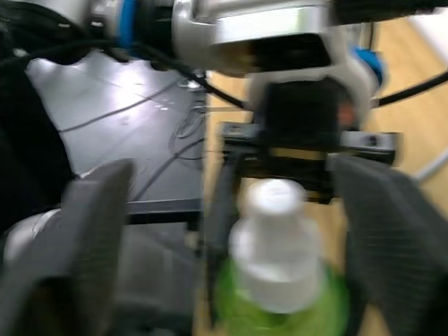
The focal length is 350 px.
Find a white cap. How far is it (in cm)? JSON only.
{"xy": [274, 242], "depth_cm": 10.2}
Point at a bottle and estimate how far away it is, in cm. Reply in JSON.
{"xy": [280, 297], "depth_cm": 10.5}
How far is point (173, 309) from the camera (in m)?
0.410
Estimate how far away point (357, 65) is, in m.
0.160
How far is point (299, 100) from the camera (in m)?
0.157
